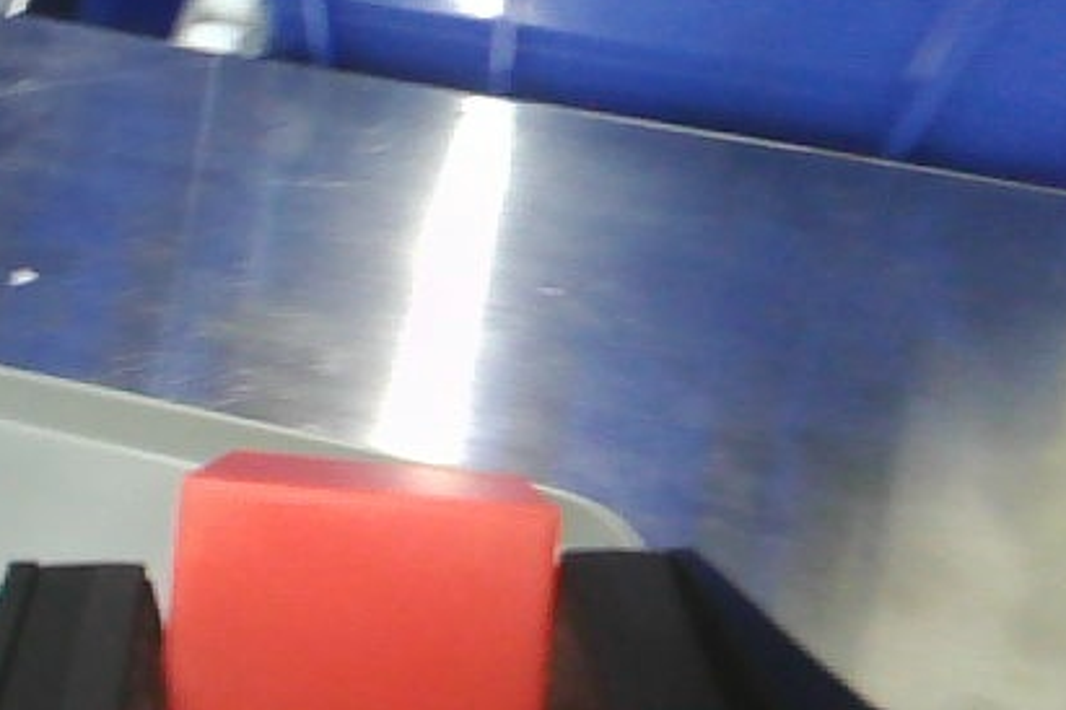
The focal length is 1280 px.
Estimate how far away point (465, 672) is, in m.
0.106
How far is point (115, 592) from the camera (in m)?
0.105
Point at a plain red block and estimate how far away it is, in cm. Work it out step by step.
Pixel: (359, 630)
Edges: (165, 660), (543, 687)
Size in the image = sqrt((543 - 165)^2 + (687 - 660)^2) = 379 px
Real size ≈ 3.1 cm
Distance from the camera = focal length * real size / size in the image = 1280 * 3.1 / 379 = 10.5 cm
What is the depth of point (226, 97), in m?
0.458
